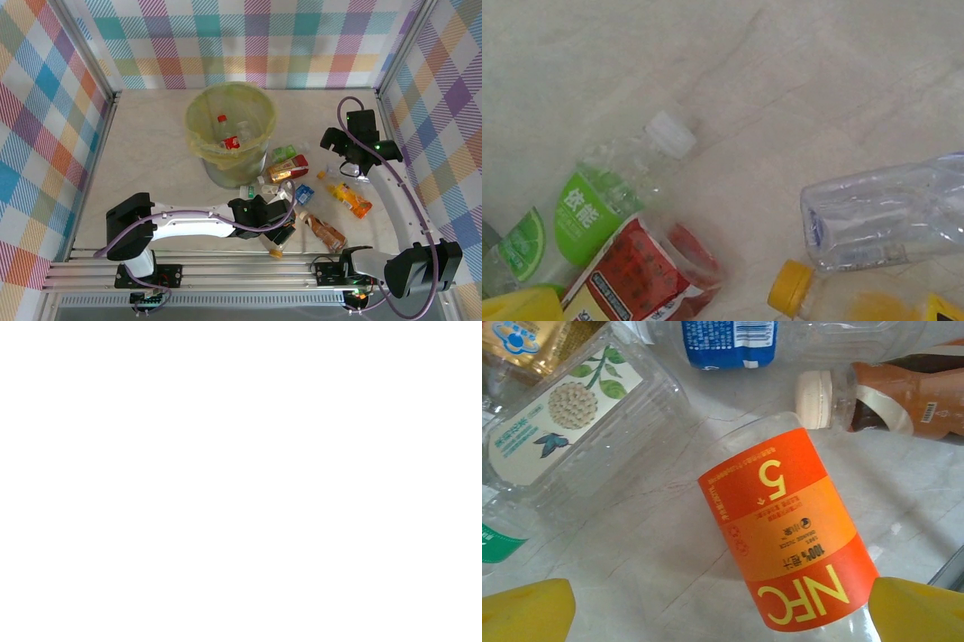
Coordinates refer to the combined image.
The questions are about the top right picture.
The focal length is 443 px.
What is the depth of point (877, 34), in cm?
31.4
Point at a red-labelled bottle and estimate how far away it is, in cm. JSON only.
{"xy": [628, 303], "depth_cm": 24.4}
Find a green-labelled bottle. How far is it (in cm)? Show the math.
Location: (579, 221)
Edge pixels: (482, 283), (695, 138)
Size in pixels = √((695 - 482)² + (283 - 138)²) = 258 px
True size ≈ 16.3 cm
Depth = focal length × true size / size in pixels = 443 × 16.3 / 258 = 28.0 cm
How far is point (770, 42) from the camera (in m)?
0.330
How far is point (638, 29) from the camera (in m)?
0.356
